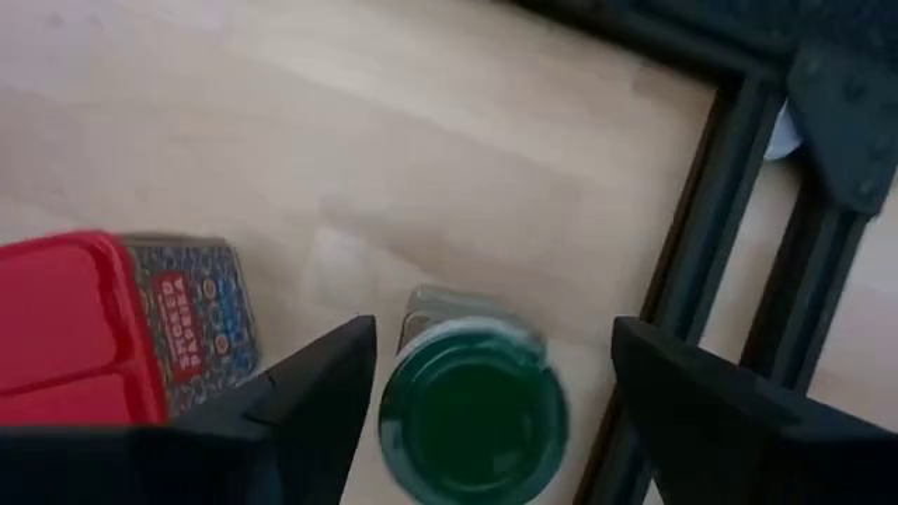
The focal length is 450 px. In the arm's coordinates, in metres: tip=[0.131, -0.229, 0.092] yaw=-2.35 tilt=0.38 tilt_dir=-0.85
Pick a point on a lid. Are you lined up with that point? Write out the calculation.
Lid: at (472, 404)
Spot straight below the gripper: (493, 330)
Offset right in the picture ≈ -0.005 m
Offset up in the picture ≈ -0.015 m
Picture right, in the arm's axes = (cos(yaw), sin(yaw)) = (cos(-2.35), sin(-2.35)) = (-0.703, -0.711)
Picture up, in the arm's axes = (-sin(yaw), cos(yaw)) = (0.711, -0.703)
Move = offset right * picture right + offset up * picture up = -0.005 * (-0.703, -0.711) + (-0.015) * (0.711, -0.703) = (-0.007, 0.014) m
Goal = tip + move = (0.131, -0.229) + (-0.007, 0.014) = (0.124, -0.215) m
Distance to move = sqrt((-0.007)^2 + 0.014^2) = 0.016 m
Lined up (within 0.02 m)? 0.016 < 0.02, so yes
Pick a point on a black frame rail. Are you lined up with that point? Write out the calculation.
Black frame rail: at (803, 49)
Spot straight below the gripper: (493, 330)
Offset right in the picture ≈ 0.142 m
Offset up in the picture ≈ 0.107 m
Picture right, in the arm's axes = (cos(yaw), sin(yaw)) = (cos(-2.35), sin(-2.35)) = (-0.703, -0.711)
Picture up, in the arm's axes = (-sin(yaw), cos(yaw)) = (0.711, -0.703)
Move = offset right * picture right + offset up * picture up = 0.142 * (-0.703, -0.711) + 0.107 * (0.711, -0.703) = (-0.024, -0.176) m
Goal = tip + move = (0.131, -0.229) + (-0.024, -0.176) = (0.107, -0.405) m
Distance to move = sqrt((-0.024)^2 + (-0.176)^2) = 0.178 m
Lined up (within 0.02 m)? 0.178 >= 0.02, so no
